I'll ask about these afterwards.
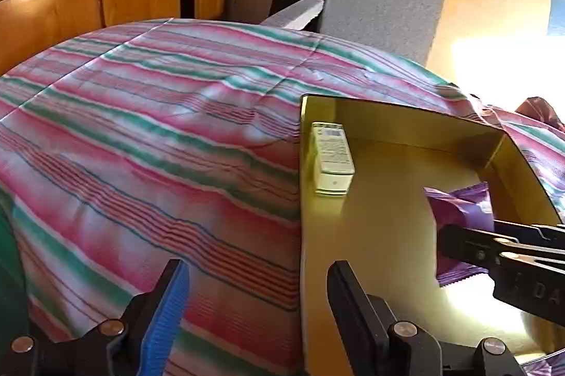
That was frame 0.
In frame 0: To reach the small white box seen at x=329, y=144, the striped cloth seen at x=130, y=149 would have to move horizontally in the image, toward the right.
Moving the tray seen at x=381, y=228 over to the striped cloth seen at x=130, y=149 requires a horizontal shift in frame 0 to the left.
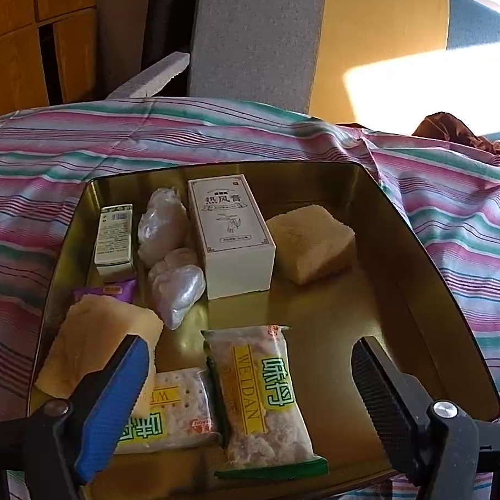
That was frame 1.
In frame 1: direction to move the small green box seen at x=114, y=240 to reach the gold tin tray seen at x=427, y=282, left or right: right
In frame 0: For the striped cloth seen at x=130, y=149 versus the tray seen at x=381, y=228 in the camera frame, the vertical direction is up.
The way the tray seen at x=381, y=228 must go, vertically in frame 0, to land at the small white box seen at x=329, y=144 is up.
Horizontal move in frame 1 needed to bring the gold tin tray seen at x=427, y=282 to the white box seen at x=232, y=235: left.
